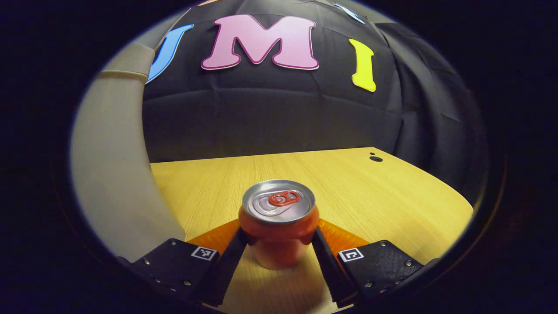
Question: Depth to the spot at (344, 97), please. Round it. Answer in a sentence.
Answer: The spot at (344, 97) is at a depth of 41 centimeters.

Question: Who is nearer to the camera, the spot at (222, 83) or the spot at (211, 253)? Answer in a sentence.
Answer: In this photo, of the spot at (222, 83) and the spot at (211, 253), the one closer to the camera is the spot at (211, 253).

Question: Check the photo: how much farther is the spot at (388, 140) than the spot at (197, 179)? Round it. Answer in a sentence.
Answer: The distance from the camera to the spot at (388, 140) exceeds that to the spot at (197, 179) by 26 centimeters.

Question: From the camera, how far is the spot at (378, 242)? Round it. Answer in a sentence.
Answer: Measured from the camera, the spot at (378, 242) is 6 centimeters away.

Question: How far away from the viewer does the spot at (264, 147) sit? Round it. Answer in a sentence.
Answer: From the viewpoint of this photo, the spot at (264, 147) is 48 centimeters away.

